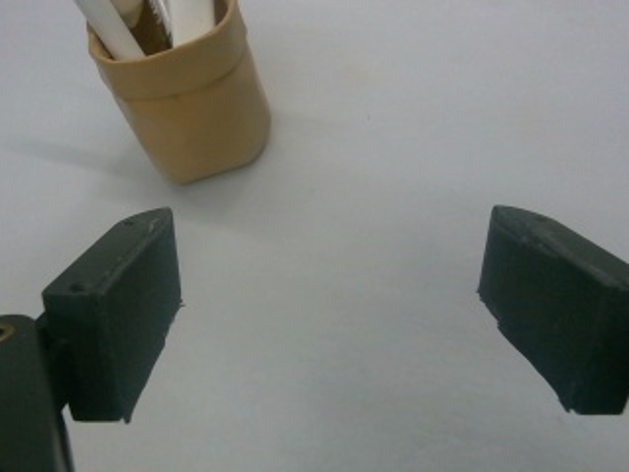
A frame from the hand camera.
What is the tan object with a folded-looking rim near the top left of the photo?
It is a cup-like holder containing several slender, mostly white items.
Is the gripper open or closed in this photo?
The gripper is open, with a wide gap between its two jaws.
Along the viewing direction, how far away is the point at (201, 111)? [meters]
0.186 metres
Compare the point at (423, 118) with the cup near (183, 93): which one is closer to the camera?
the cup near (183, 93)
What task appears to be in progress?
No definite task can be determined, as the gripper is positioned over a bare area of the surface and is holding nothing.
